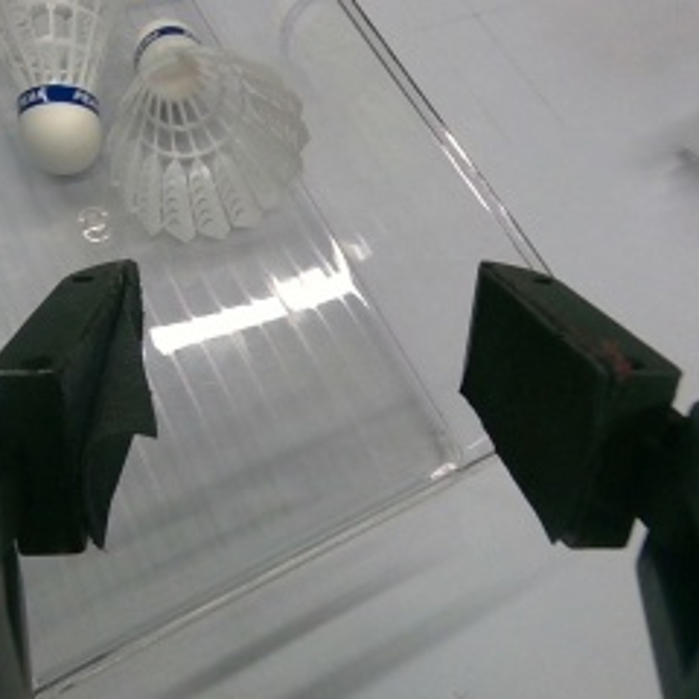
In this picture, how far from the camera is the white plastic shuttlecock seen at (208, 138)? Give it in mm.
225 millimeters
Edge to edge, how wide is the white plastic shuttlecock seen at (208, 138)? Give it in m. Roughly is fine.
0.06 meters
